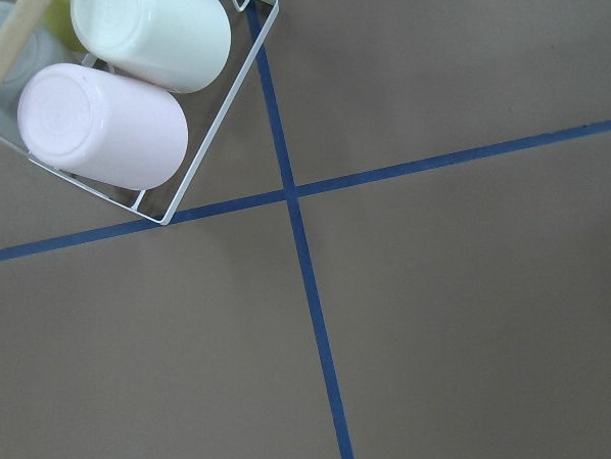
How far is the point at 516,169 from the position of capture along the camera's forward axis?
0.414 metres

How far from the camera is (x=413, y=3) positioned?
0.438 metres

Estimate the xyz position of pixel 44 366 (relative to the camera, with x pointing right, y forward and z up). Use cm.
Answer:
(-21.8, 39.2, -11.4)

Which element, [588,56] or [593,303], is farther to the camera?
[588,56]

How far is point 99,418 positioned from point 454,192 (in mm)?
352

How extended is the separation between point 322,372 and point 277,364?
0.123 feet

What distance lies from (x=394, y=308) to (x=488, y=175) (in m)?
0.141

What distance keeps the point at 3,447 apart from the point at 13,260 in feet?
0.506

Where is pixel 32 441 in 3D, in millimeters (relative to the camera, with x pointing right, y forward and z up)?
(-224, 383, -174)

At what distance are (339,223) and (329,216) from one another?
0.011 m

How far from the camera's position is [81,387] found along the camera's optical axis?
15.33 inches

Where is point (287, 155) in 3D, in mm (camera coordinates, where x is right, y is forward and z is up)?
(-16, 418, 65)

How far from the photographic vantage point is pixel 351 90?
42.6 cm

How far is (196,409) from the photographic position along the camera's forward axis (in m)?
0.386

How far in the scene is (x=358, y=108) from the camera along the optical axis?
0.423 meters

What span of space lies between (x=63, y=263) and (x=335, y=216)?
23.7 cm

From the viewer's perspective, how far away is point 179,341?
1.294 feet

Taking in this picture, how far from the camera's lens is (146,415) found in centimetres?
38.6

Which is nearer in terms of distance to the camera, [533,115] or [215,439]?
[215,439]

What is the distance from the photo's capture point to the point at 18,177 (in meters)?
0.417

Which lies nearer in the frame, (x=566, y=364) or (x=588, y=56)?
(x=566, y=364)
